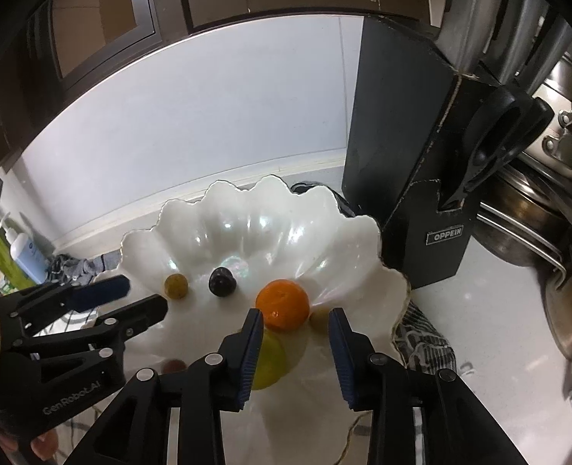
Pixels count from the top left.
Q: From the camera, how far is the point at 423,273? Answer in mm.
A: about 192 mm
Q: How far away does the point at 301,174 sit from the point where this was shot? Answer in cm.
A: about 30.6 cm
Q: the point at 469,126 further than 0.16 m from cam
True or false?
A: false
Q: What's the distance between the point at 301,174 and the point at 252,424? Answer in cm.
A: about 28.4 cm
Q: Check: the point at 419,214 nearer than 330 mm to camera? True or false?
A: true
